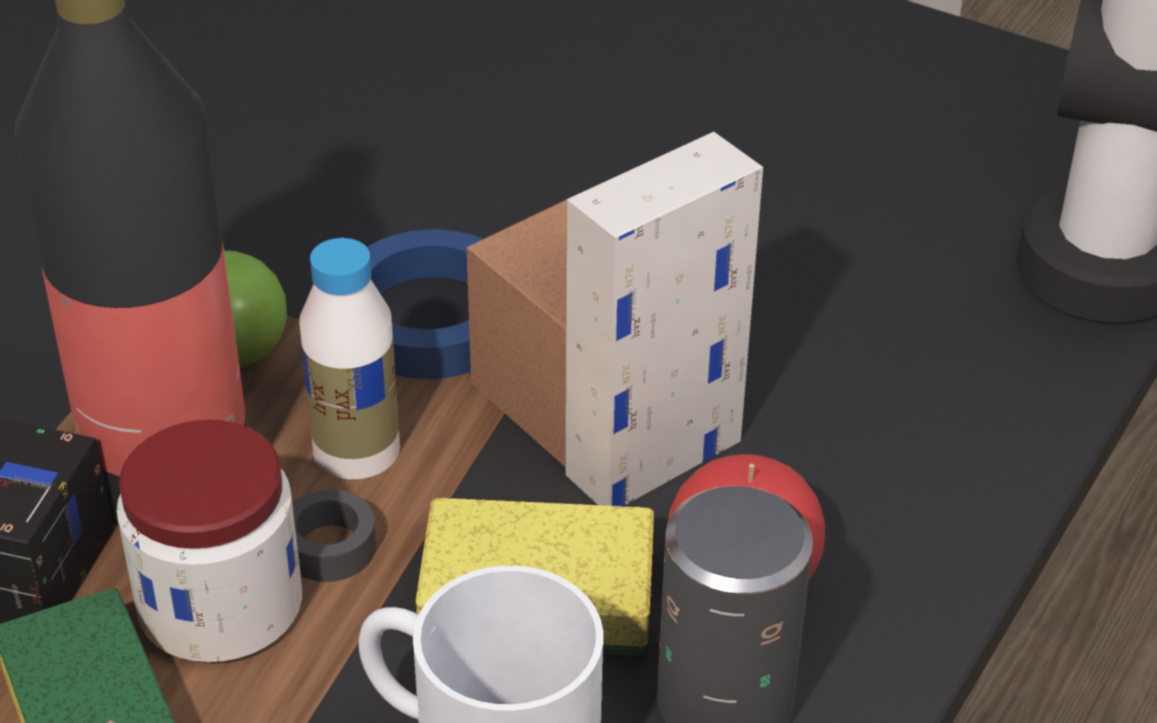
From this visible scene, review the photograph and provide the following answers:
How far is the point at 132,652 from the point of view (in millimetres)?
1003

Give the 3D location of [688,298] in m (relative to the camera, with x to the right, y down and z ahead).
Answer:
(0.055, -0.032, 1.062)

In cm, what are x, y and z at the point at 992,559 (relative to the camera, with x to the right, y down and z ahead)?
(21.6, 10.3, 110.1)

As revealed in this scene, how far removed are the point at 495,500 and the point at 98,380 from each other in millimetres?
222

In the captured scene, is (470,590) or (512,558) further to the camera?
(512,558)

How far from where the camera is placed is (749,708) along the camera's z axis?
97.9 cm

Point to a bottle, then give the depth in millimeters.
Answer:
(127, 235), 978 millimeters

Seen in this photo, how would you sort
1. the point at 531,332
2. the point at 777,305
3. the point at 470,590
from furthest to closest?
the point at 777,305
the point at 531,332
the point at 470,590

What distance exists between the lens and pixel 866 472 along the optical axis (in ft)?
3.77

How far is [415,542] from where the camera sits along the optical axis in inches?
43.55

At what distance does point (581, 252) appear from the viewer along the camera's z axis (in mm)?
1030

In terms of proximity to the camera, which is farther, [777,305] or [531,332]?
[777,305]

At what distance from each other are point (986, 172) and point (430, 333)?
395 millimetres

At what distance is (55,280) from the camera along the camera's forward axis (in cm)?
101.1

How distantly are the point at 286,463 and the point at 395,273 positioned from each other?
16.1 centimetres

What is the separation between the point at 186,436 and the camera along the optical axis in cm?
102.6

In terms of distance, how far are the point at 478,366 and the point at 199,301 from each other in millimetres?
204

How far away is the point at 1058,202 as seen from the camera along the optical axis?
1273 mm
